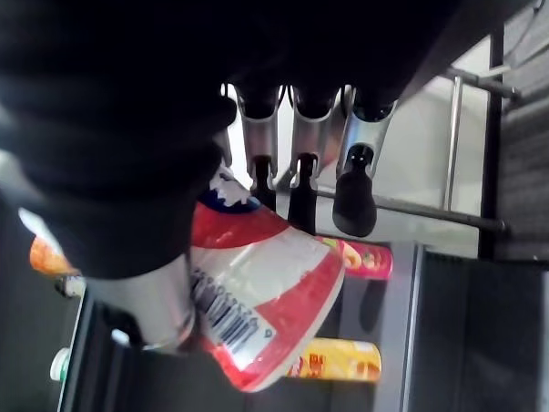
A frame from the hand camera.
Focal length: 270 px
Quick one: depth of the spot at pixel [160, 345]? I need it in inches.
3.0 in
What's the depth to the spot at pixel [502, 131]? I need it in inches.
36.1 in
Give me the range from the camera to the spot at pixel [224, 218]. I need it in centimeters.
9.5 cm
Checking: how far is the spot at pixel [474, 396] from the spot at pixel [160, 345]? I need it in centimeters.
82.7 cm
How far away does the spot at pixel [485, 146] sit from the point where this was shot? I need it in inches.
37.4 in
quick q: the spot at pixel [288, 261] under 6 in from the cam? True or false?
True
